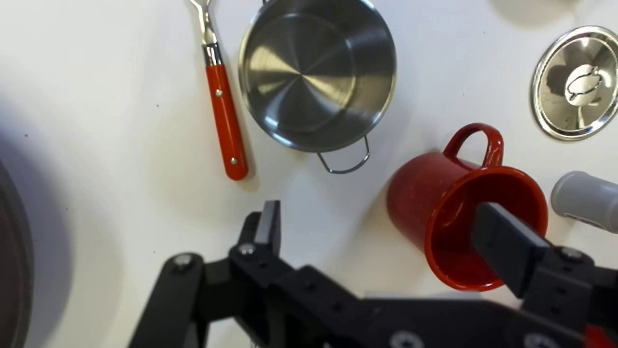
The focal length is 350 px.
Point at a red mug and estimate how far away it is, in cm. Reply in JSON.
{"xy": [415, 198], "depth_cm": 25.2}
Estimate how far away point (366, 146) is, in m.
0.29
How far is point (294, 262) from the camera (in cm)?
30.9
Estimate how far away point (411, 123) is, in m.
0.29
